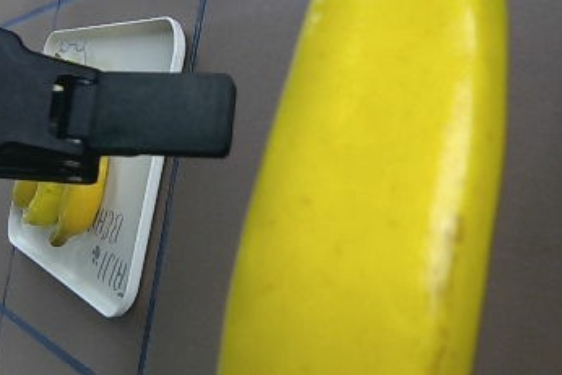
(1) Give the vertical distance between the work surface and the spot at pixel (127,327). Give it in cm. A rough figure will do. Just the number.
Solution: 0
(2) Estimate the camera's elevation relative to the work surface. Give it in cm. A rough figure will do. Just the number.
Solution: 29
